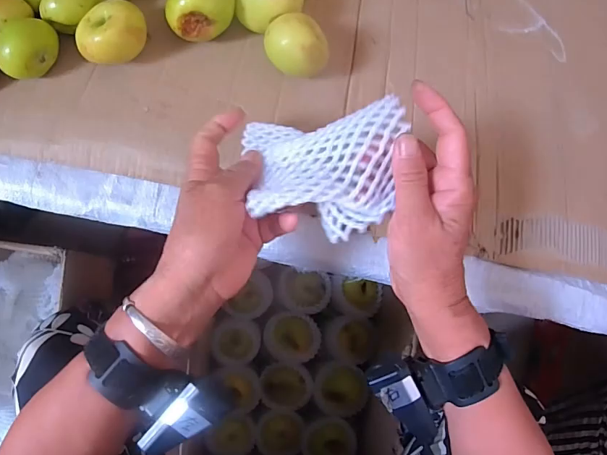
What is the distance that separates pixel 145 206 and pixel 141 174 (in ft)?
0.091

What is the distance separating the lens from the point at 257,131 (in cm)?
31.5

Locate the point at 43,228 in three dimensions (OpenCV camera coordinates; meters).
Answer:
(-0.453, 0.000, 0.683)

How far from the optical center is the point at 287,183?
266 mm

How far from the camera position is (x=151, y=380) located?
0.827ft

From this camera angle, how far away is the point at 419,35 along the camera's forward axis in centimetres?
42.1

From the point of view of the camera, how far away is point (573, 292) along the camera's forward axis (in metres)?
0.383

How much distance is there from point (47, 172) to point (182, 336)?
0.210 metres

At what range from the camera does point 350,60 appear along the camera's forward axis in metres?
0.403

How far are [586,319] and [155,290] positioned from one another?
0.412 m

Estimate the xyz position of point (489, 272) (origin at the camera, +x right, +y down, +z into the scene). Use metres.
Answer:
(0.168, 0.039, 0.375)

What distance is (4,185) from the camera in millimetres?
339

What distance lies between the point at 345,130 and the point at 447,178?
7.0cm

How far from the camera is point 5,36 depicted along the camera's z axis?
311mm

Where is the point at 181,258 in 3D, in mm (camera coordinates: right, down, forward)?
(-69, 18, 247)

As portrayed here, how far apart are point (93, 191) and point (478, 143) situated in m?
0.355

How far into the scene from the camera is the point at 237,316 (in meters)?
0.649
